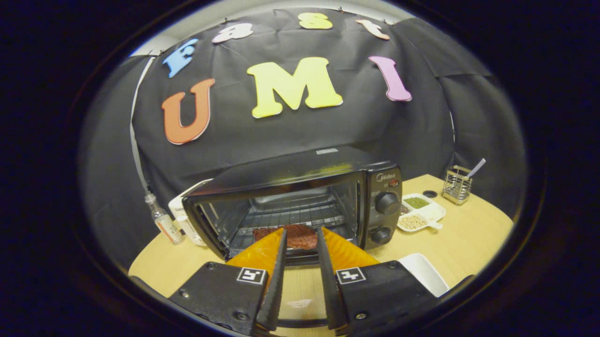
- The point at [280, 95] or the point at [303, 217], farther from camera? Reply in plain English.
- the point at [280, 95]
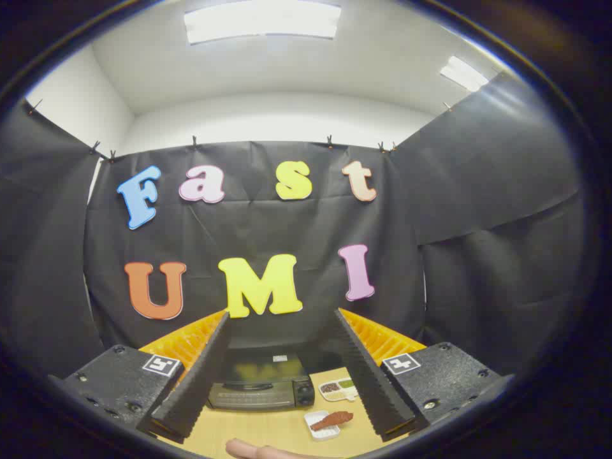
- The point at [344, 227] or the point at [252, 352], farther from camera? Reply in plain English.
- the point at [344, 227]
